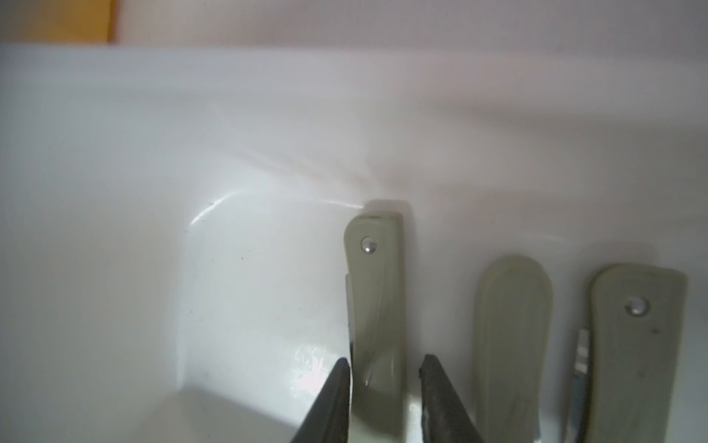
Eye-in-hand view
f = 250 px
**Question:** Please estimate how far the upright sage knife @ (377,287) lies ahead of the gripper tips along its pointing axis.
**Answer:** Around 0.9 cm forward.

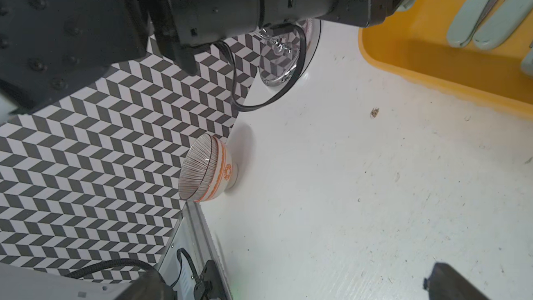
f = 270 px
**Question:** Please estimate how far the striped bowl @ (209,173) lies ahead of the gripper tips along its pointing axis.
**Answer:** Around 29.8 cm forward.

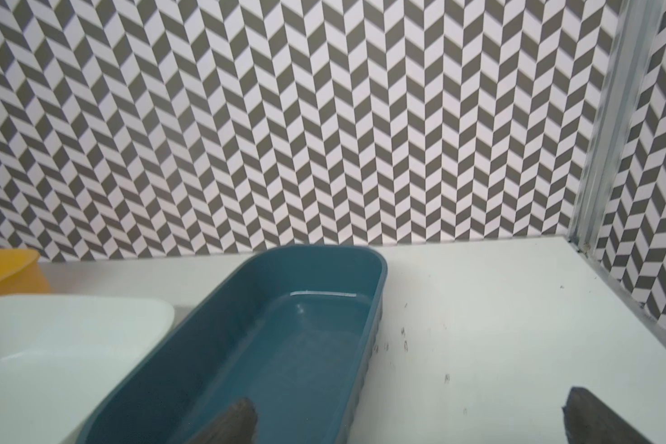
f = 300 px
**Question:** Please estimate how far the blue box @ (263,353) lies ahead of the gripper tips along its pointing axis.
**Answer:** Around 15.2 cm forward.

